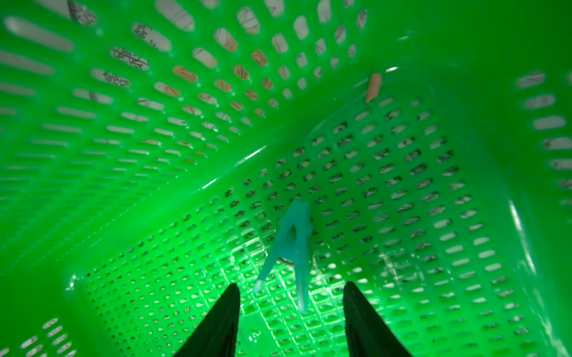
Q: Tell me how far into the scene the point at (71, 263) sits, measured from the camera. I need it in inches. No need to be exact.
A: The camera is 6 in from the point at (71, 263).
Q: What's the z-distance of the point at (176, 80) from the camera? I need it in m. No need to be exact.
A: Approximately 0.07 m.
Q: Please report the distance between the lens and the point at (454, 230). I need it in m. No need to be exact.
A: Depth: 0.10 m.
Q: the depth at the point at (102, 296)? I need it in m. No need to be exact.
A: It's roughly 0.17 m from the lens.
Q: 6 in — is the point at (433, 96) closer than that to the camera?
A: Yes
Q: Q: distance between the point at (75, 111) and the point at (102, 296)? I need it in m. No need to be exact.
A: Approximately 0.18 m.
